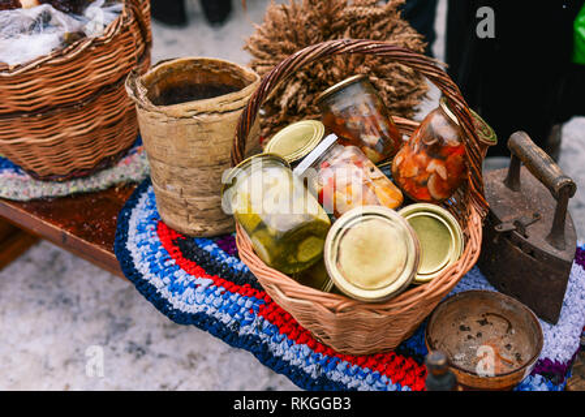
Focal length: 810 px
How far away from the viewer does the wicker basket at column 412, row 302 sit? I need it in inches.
Around 30.3 inches.

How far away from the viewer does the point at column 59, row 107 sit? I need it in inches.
Around 39.8 inches.

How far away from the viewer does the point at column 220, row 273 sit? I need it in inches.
Around 39.4 inches.

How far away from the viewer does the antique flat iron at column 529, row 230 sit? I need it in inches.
Around 34.7 inches.

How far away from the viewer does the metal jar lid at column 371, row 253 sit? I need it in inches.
Around 31.0 inches.

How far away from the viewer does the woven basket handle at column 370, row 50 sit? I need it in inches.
Around 32.8 inches.

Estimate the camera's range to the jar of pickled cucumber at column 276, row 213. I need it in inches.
Around 31.5 inches.

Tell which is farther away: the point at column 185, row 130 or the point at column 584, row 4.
The point at column 584, row 4.

